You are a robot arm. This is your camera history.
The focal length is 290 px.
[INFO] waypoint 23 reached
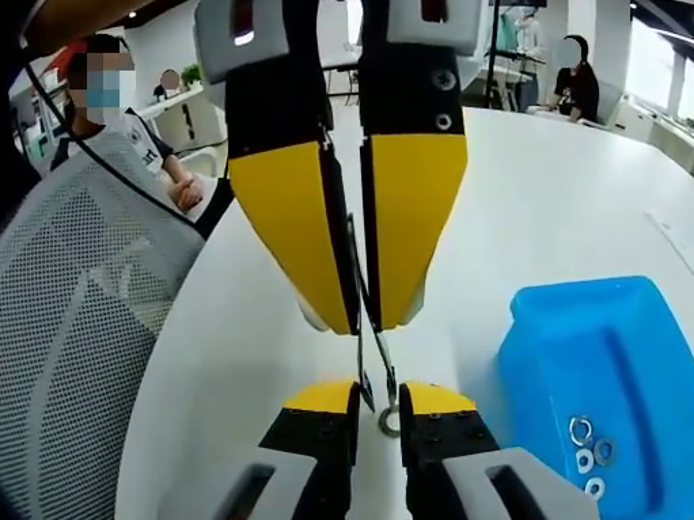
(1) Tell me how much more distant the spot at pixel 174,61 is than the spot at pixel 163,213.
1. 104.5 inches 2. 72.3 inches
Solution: 1.
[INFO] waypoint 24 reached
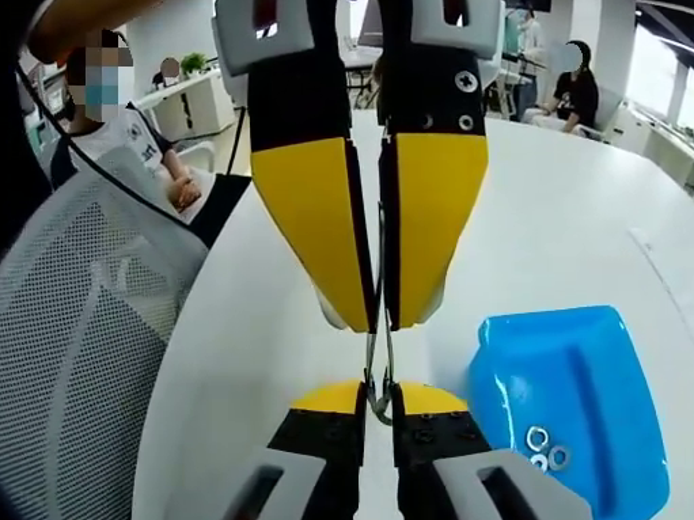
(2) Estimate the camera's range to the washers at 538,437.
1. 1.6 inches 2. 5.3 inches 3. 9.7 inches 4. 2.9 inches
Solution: 2.
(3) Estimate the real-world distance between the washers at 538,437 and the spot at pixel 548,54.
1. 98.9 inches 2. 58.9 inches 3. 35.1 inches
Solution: 1.
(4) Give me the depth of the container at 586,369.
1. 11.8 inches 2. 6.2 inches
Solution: 2.
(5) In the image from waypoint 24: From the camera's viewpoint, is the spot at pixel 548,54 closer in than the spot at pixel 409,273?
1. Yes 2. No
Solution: 2.
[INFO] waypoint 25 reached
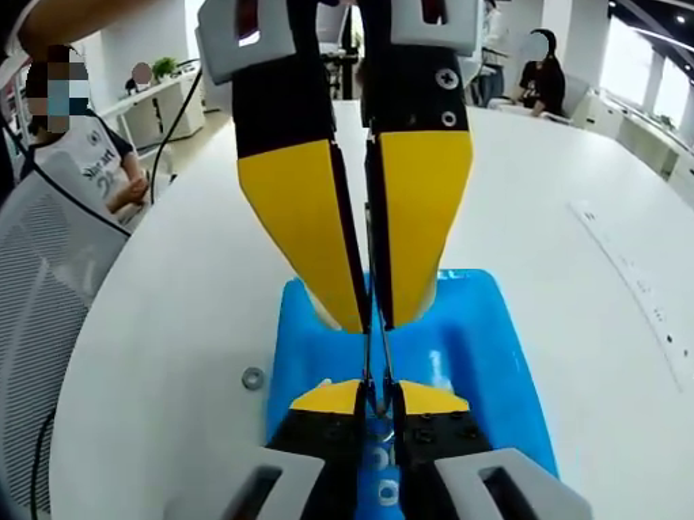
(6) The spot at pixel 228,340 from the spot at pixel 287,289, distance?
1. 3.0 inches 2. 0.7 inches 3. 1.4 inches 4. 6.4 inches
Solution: 1.
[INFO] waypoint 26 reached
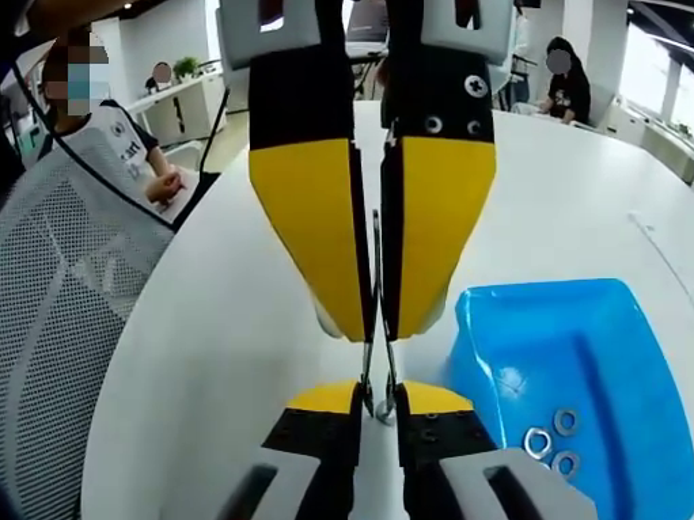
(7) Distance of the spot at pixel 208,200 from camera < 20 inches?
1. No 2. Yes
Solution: 2.
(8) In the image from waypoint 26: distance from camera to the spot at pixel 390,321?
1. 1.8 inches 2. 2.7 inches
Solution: 2.
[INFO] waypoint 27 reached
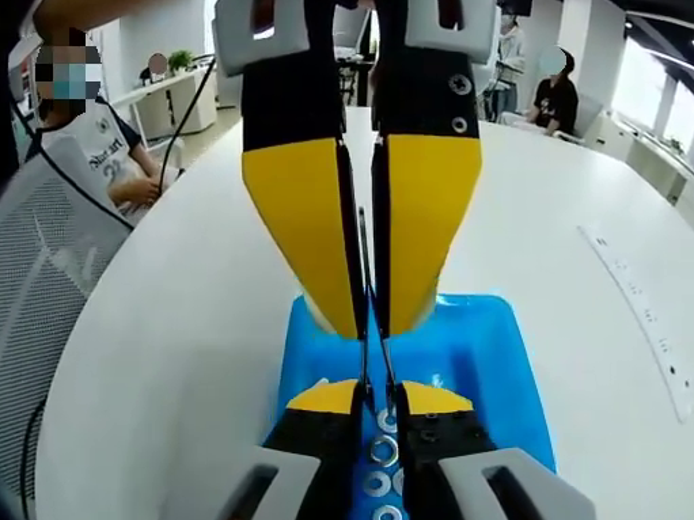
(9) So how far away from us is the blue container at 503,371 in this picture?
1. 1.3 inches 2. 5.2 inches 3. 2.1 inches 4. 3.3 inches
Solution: 2.
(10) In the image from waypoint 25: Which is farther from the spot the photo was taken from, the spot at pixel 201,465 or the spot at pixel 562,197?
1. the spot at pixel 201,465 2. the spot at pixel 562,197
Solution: 2.
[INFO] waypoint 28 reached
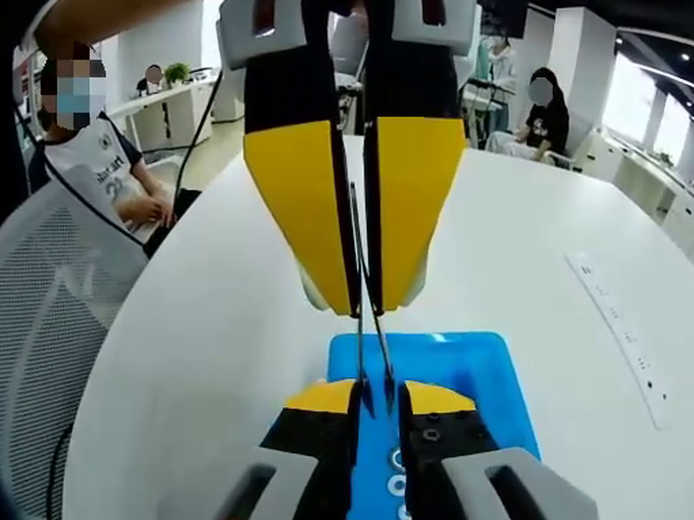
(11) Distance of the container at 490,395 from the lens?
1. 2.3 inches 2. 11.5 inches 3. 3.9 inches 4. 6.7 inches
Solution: 4.
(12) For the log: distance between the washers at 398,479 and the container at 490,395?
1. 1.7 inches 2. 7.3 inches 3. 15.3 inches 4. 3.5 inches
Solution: 4.
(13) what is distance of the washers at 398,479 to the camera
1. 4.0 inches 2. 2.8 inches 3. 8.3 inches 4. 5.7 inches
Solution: 4.
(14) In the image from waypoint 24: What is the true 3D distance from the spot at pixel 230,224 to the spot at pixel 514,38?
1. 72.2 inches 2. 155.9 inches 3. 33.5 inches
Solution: 1.
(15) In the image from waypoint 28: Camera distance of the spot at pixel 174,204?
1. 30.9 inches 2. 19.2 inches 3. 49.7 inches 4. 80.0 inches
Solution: 1.
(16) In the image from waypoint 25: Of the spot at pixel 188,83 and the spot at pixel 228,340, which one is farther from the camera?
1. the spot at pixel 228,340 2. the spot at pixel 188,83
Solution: 2.
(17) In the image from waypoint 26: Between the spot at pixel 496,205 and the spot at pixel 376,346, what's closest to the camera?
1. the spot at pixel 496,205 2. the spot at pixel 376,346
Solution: 2.
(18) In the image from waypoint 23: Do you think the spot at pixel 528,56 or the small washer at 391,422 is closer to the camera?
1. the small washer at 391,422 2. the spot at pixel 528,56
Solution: 1.
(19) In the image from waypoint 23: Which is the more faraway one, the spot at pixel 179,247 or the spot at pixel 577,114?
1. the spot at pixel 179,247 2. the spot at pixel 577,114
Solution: 2.
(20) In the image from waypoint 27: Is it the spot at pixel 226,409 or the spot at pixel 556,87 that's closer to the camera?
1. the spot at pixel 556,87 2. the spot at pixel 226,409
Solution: 2.
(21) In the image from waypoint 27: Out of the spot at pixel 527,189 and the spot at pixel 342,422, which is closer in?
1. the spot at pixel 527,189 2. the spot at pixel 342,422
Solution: 2.
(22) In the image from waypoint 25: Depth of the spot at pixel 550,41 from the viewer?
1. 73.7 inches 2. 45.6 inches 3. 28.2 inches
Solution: 2.
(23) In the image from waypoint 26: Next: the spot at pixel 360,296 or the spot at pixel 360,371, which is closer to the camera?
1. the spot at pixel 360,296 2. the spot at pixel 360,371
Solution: 1.
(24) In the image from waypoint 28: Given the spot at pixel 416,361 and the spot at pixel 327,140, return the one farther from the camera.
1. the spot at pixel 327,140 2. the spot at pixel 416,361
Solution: 2.
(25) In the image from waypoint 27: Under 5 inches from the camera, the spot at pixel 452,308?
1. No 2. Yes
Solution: 1.
